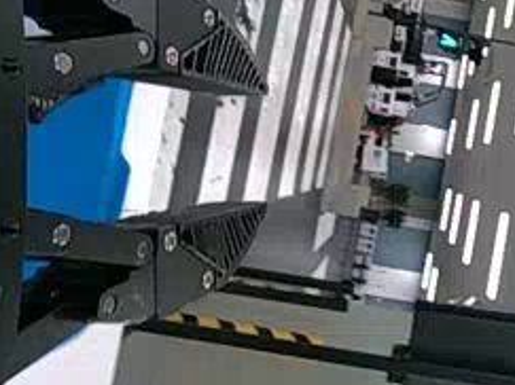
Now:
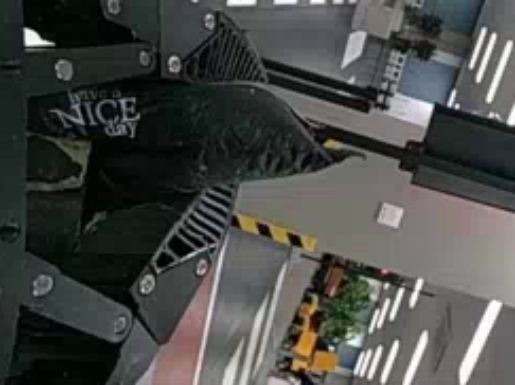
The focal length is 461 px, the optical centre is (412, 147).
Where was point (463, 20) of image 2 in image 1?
[427, 184]
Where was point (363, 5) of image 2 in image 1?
[330, 187]
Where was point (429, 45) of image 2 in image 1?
[398, 213]
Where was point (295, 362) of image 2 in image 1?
out of view
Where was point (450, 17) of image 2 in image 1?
[415, 183]
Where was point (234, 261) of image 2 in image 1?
out of view
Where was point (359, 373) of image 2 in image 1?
out of view
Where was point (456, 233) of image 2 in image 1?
out of view
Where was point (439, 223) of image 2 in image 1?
out of view
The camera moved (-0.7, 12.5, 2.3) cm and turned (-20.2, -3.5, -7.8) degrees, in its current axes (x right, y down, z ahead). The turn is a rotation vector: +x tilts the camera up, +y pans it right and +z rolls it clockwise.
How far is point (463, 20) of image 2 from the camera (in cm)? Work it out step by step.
Match in image 1: (427, 184)
Lens distortion: small
Without the rotation = (427, 184) rotated by (20.2, 3.5, 7.8) degrees = (463, 22)
Parallax in y = 22 - 20 = 2 px, too small to triangulate
Depth ≈ 972.4 cm
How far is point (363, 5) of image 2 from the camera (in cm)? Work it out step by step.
Match in image 1: (330, 187)
Lens distortion: small
Without the rotation = (330, 187) rotated by (20.2, 3.5, 7.8) degrees = (363, 12)
Parallax in y = 12 - 5 = 7 px, too small to triangulate
Depth ≈ 715.2 cm
